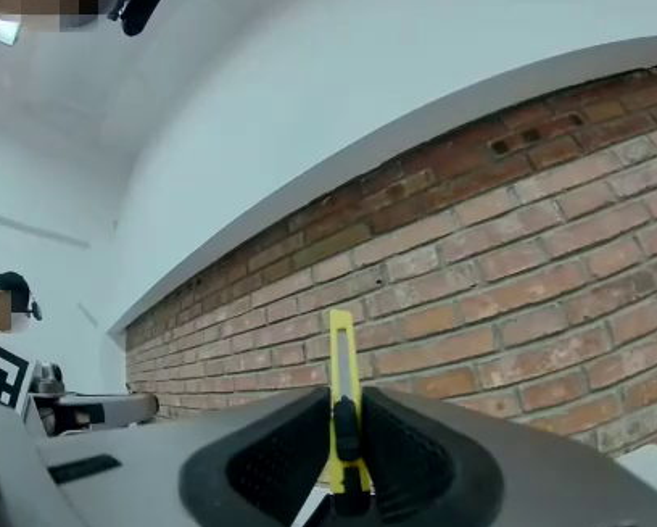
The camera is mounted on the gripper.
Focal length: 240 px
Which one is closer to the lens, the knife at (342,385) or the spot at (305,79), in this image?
Should be the knife at (342,385).
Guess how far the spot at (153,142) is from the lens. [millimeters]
It's roughly 1664 millimeters from the lens.
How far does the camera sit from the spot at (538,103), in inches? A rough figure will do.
Maybe 14 inches.
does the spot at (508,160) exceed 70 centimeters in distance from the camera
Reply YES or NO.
NO
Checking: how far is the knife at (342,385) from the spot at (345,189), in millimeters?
Approximately 563 millimeters.
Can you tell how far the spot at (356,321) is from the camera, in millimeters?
I'd say 507 millimeters.
